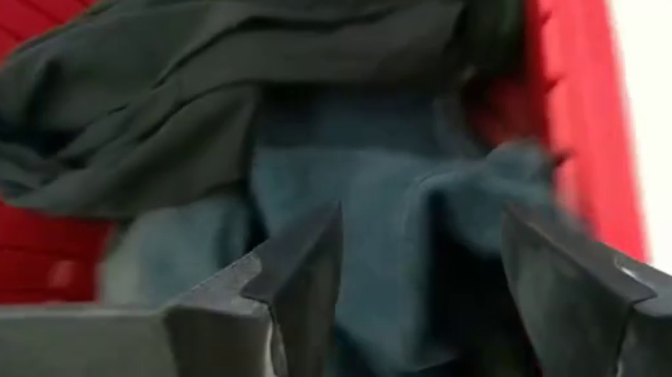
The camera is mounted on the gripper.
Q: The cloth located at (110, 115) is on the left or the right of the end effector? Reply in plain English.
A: In this image, the cloth located at (110, 115) sits on the gripper's left.
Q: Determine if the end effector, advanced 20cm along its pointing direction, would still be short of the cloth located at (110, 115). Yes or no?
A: No
